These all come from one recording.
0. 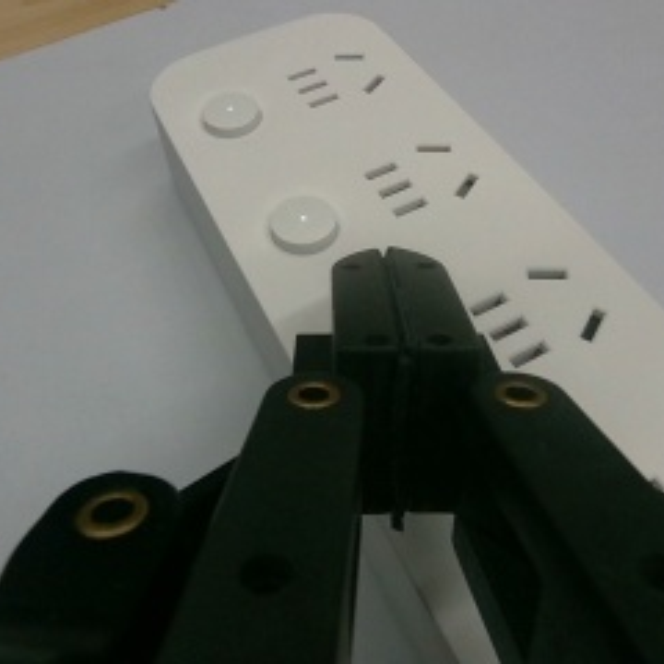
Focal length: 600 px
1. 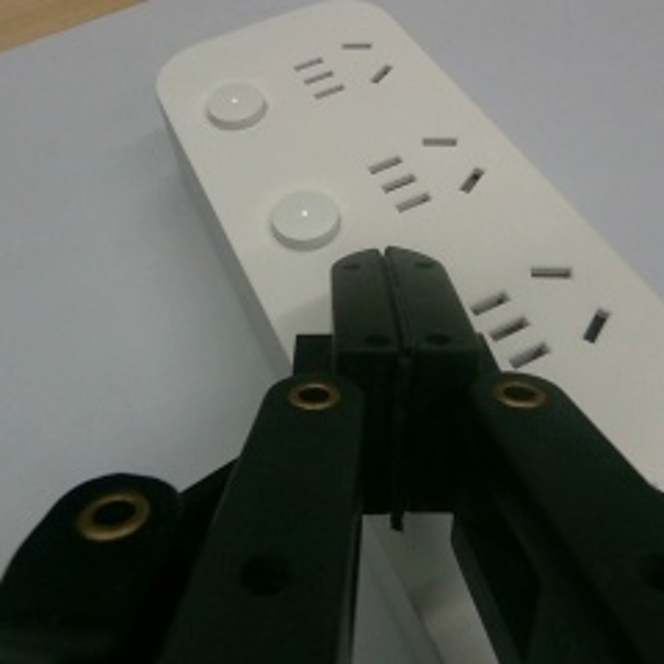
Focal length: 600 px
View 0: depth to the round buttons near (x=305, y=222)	0.13 m
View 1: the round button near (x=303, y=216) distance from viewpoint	0.13 m
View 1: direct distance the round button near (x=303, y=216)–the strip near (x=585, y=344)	0.06 m
